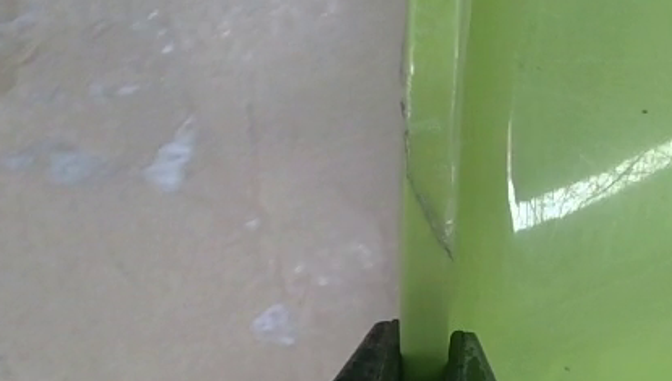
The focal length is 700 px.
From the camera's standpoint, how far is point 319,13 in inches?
8.97

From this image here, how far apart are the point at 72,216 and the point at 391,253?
11.6 cm

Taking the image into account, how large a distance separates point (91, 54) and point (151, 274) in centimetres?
8.1

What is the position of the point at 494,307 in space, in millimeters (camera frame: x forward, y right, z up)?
(207, 48, -35)

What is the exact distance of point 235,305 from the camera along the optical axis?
0.271 metres

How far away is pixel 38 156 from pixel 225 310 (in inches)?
3.30

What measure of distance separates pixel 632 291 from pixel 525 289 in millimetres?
33

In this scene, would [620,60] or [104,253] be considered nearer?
[620,60]

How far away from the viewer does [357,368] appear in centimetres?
11.0

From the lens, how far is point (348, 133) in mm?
239

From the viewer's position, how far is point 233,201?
257 mm

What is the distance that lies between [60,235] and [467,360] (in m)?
0.202

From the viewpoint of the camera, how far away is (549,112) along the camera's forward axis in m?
0.191

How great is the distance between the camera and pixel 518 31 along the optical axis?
18.7 cm

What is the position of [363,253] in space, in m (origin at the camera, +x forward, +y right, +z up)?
(0.253, 0.011, -0.023)

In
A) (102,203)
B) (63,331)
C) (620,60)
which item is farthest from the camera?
(63,331)

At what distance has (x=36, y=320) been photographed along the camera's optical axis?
29.1cm

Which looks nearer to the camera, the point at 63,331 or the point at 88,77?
the point at 88,77

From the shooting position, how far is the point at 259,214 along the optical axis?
0.841 feet

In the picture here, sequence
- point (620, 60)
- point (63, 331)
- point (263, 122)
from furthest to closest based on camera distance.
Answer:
point (63, 331) → point (263, 122) → point (620, 60)

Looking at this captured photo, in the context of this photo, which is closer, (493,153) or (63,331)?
(493,153)

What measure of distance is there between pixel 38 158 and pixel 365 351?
0.183m

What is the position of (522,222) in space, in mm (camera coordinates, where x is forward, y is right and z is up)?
(199, 55, -9)
